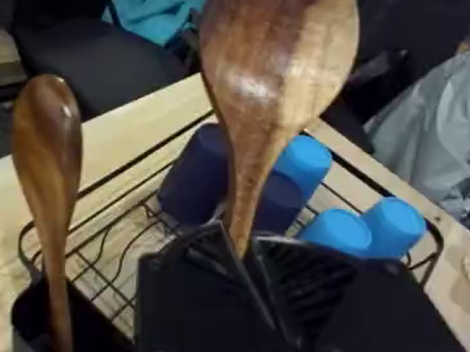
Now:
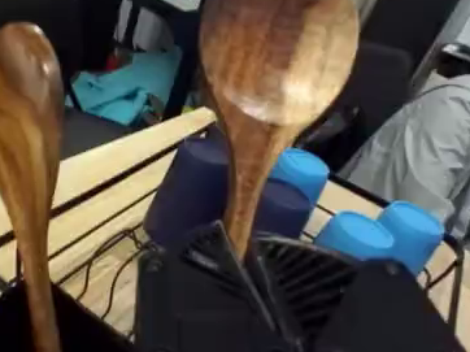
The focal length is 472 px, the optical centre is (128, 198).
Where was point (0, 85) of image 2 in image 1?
[33, 129]
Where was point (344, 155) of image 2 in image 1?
[383, 98]
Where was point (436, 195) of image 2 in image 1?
[456, 158]
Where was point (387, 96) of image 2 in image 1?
[441, 38]
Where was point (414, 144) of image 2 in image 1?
[450, 102]
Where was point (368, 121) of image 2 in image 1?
[414, 66]
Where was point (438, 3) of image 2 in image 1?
out of view
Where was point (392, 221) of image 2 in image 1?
[378, 218]
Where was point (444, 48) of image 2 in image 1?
out of view
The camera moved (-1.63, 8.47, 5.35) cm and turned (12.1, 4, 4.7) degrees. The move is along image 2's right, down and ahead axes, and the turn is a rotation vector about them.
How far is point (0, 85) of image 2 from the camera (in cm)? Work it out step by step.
Match in image 1: (33, 129)
Lens distortion: small
With the camera's turn undone = (33, 129) rotated by (-12.1, -4, -4.7) degrees = (-2, 238)
Shift in y = 238 - 85 = 153 px
Pixels from centre = 238 - 198 = 40 px
Depth = (focal length * move down - pixels from centre * move ahead) / shift = (472 * 8.47 - 40 * 5.35) / 153 = (3997.84 - 214) / 153 = 3783.84 / 153 = 24.7 cm
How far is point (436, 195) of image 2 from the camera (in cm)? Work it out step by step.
Match in image 1: (456, 158)
Lens distortion: small
With the camera's turn undone = (456, 158) rotated by (-12.1, -4, -4.7) degrees = (409, 233)
Shift in y = 233 - 195 = 38 px
Pixels from centre = 233 - 198 = 35 px
Depth = (focal length * move down - pixels from centre * move ahead) / shift = (472 * 8.47 - 35 * 5.35) / 38 = (3997.84 - 187.25) / 38 = 3810.59 / 38 = 100.3 cm
